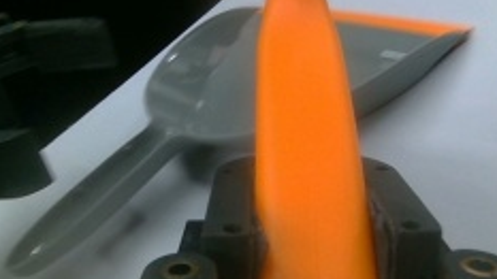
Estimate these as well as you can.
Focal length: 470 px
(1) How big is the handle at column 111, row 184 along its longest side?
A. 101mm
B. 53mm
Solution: A
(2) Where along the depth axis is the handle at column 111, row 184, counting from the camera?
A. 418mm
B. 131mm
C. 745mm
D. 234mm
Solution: D
